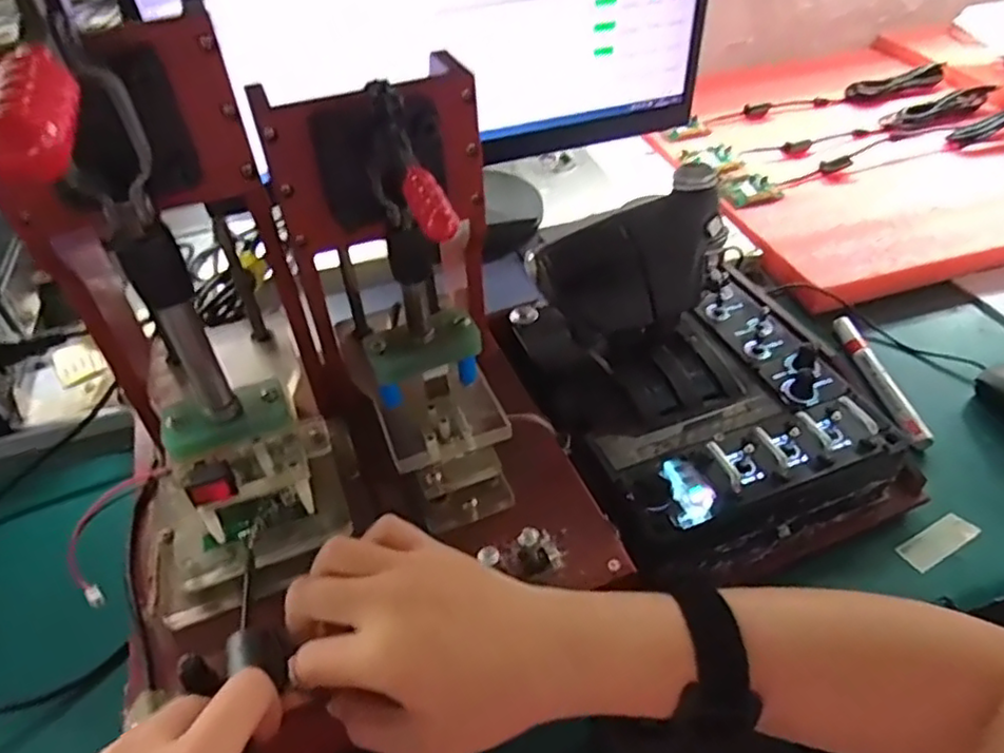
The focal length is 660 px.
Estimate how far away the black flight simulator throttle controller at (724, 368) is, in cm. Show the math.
Opposite edges: (593, 216), (804, 555)
True size ≈ 27.6 cm
Size in pixels = sqrt((804 - 593)^2 + (555 - 216)^2) = 399 px
Depth = focal length * true size / size in pixels = 660 * 27.6 / 399 = 45.7 cm
